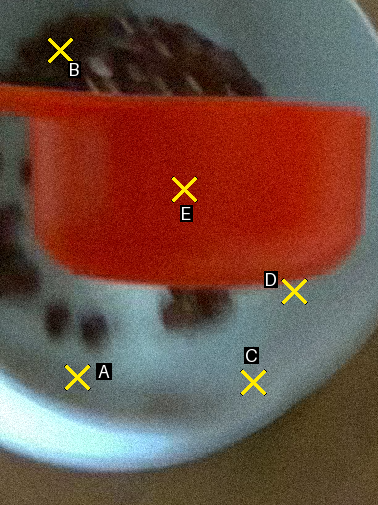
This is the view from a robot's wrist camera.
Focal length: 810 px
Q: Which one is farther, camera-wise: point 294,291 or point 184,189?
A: point 294,291
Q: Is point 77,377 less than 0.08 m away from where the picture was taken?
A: nope
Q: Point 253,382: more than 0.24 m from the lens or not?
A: nope
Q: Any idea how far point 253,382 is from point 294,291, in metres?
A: 0.033
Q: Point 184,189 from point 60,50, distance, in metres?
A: 0.107
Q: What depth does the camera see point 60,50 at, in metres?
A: 0.205
